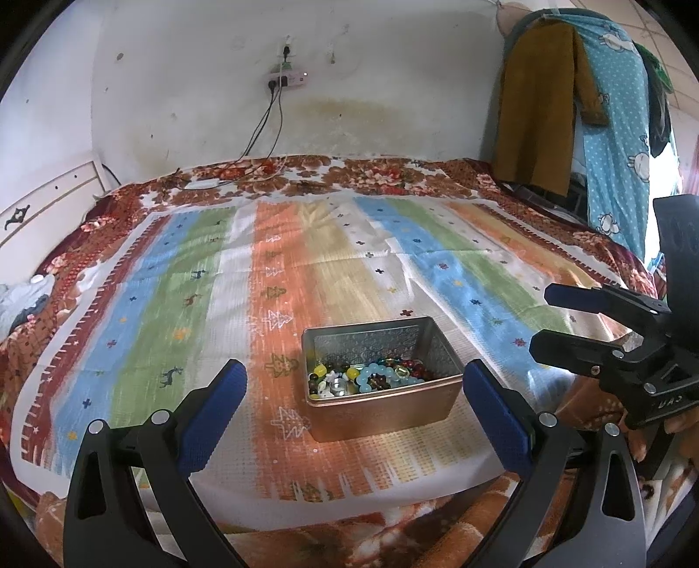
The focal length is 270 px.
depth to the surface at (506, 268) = 556 mm
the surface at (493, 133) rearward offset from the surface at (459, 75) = 240 mm
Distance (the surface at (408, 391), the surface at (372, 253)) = 373 mm
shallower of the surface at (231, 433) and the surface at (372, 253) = the surface at (231, 433)
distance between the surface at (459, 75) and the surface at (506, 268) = 1185 mm
